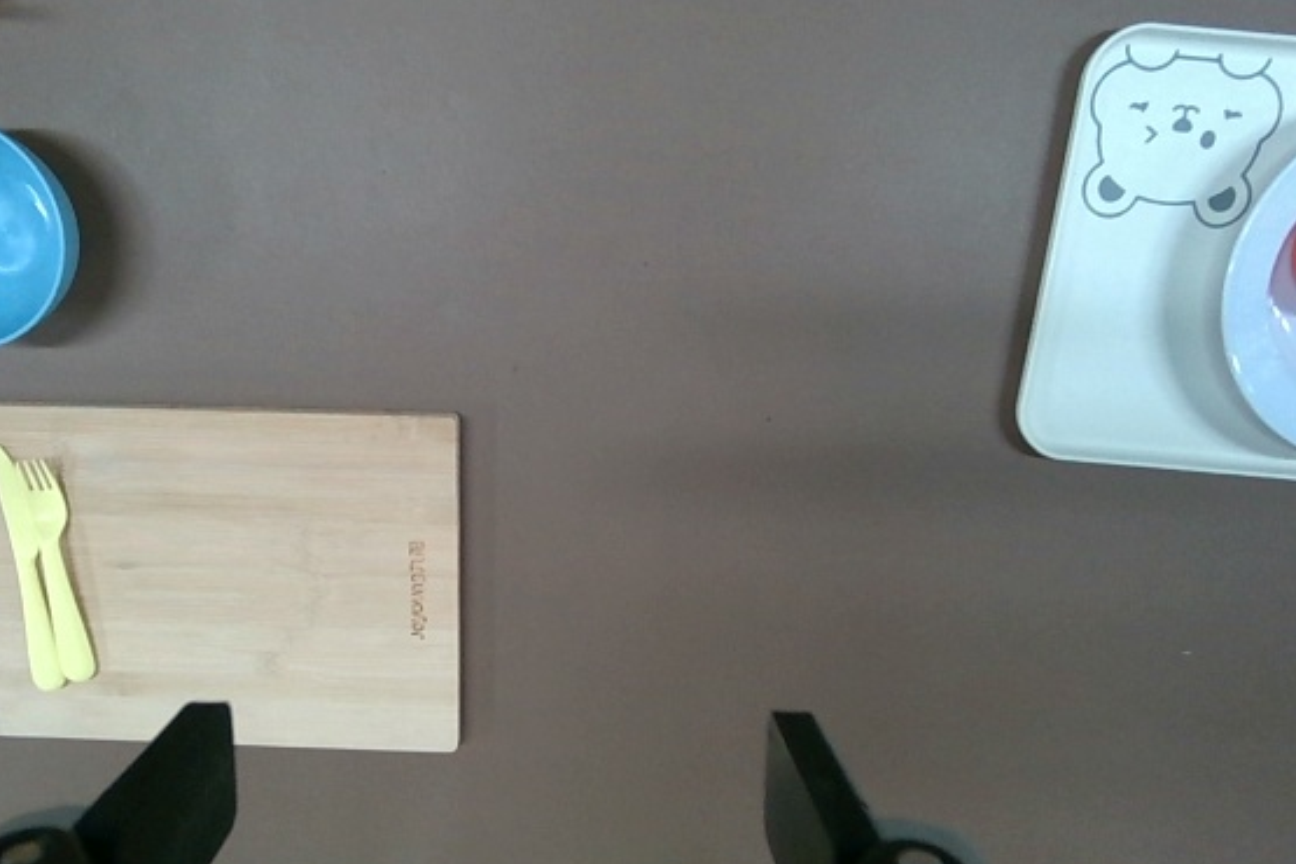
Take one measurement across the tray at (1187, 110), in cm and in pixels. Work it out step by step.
True size ≈ 26.9 cm
Opposite edges: (1156, 466), (1188, 28)
Size in pixels = √((1188 - 1156)² + (466 - 28)²) = 439 px
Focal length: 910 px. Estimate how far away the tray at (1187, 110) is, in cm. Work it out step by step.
Distance from the camera = focal length · true size / size in pixels = 910 · 26.9 / 439 = 55.8 cm
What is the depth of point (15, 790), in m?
0.654
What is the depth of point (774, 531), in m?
0.606
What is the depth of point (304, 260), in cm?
57.1
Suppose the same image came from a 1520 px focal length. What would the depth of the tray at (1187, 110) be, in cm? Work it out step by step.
Distance from the camera = focal length · true size / size in pixels = 1520 · 26.9 / 439 = 93.1 cm
